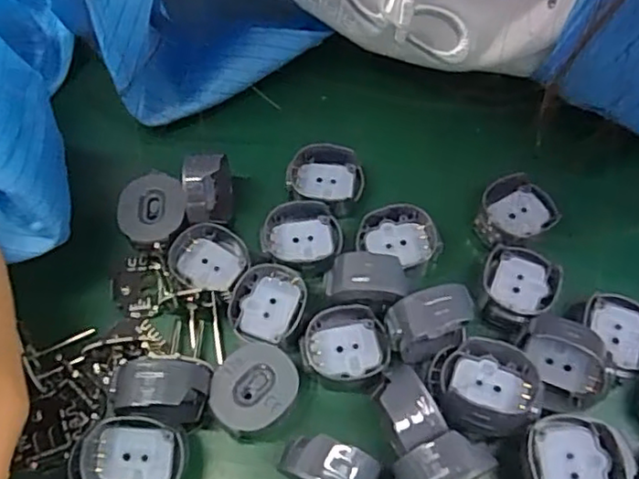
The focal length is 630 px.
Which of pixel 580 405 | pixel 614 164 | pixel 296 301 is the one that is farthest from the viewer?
pixel 614 164

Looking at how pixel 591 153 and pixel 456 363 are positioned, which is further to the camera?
pixel 591 153

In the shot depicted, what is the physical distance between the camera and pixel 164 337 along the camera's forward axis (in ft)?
0.704

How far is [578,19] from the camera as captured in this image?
0.596 ft

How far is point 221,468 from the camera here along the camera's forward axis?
202mm

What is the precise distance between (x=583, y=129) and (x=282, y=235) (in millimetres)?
132

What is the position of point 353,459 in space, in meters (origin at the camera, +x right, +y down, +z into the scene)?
(0.009, 0.061, 0.174)

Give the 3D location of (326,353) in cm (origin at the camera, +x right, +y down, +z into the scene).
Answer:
(0.2, 3.7, 20.5)

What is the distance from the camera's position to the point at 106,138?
10.43 inches

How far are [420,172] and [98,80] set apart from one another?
14.6cm

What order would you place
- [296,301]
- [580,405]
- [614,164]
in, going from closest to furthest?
1. [580,405]
2. [296,301]
3. [614,164]

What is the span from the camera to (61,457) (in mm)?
197

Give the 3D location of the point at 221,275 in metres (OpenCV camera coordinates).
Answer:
(-0.035, 0.013, 0.220)

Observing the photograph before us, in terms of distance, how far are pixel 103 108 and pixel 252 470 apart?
0.537ft

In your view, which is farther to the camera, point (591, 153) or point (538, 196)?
point (591, 153)

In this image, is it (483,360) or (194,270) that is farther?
(194,270)

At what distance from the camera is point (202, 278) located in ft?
0.721

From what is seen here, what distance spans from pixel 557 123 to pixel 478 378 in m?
0.125

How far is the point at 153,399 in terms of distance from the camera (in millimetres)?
180

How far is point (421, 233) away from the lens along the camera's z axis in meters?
0.224

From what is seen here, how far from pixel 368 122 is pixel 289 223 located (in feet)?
0.250

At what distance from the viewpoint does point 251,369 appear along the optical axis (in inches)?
7.74

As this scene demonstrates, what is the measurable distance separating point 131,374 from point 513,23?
0.537ft
